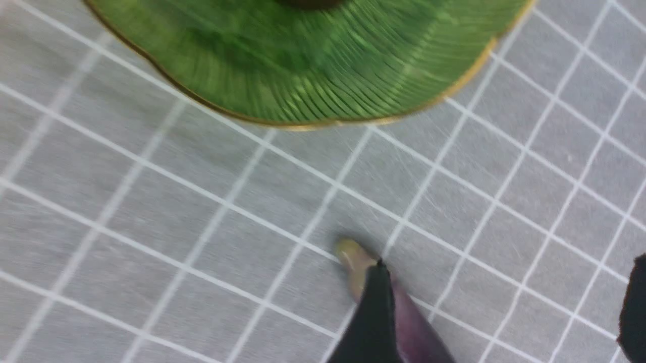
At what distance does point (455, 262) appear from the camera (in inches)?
11.04

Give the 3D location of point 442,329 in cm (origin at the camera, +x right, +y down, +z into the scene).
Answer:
(6.7, 8.5, 27.9)

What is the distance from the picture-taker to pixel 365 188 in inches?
10.42

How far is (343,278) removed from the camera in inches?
10.32

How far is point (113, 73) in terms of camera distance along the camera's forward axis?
230mm

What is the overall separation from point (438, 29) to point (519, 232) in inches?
5.31

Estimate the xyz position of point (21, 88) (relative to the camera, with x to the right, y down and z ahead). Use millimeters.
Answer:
(-149, -49, 220)

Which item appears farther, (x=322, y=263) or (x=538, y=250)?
(x=538, y=250)

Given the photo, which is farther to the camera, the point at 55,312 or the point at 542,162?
the point at 542,162

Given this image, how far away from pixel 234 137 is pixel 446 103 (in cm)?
12.8

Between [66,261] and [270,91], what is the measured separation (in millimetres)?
130

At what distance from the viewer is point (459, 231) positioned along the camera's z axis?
11.05 inches

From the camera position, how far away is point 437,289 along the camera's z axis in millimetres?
278

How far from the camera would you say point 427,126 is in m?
0.274

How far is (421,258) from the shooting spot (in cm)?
27.4

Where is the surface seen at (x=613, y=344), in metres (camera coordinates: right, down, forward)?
(0.193, 0.106, 0.315)

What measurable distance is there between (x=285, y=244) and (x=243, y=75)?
93mm

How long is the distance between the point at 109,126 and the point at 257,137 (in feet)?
0.240

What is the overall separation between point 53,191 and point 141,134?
1.94 inches

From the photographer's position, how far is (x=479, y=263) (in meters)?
0.285

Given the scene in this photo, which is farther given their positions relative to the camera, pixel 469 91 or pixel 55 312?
pixel 469 91
